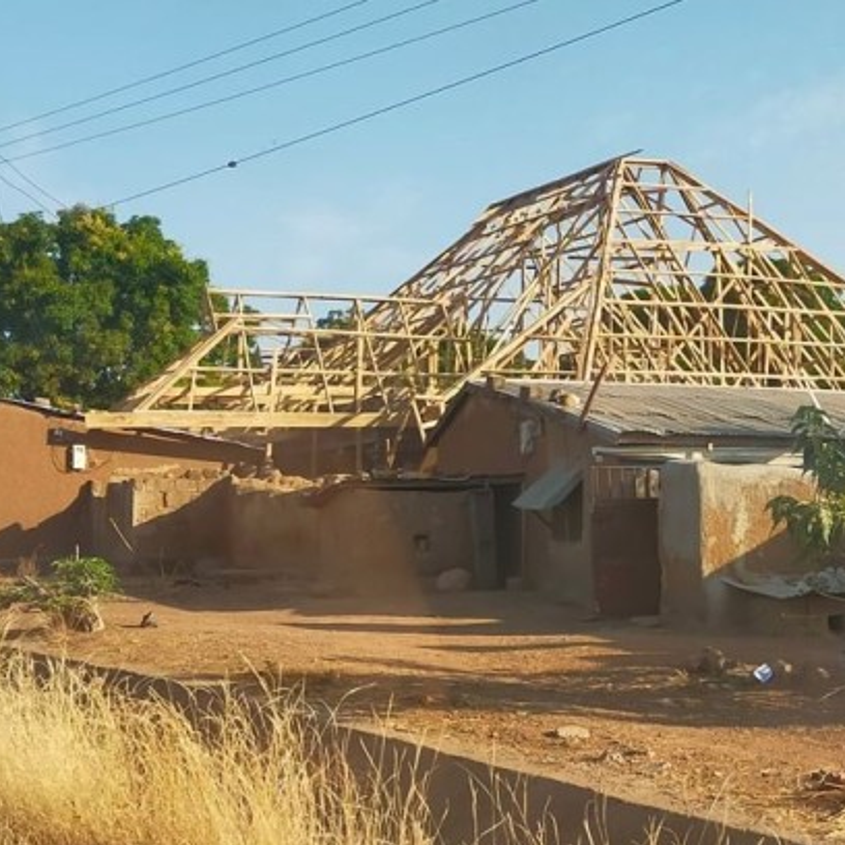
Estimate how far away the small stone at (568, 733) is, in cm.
839.8
